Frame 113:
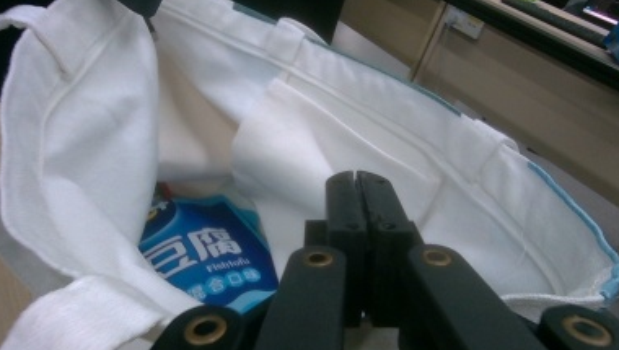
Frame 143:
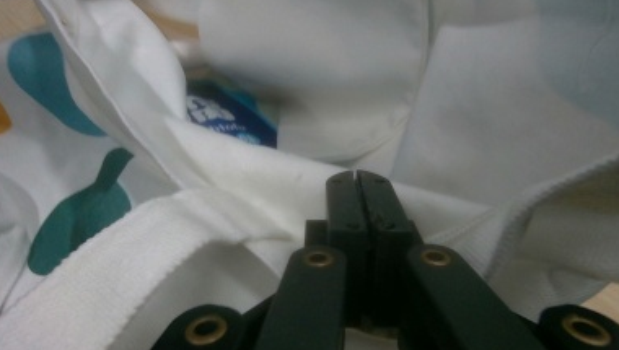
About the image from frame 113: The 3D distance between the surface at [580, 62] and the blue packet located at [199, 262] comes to 1.48 meters.
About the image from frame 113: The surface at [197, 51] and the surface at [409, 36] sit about 1.65 meters from each other.
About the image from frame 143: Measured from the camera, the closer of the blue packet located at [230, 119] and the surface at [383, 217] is the surface at [383, 217].
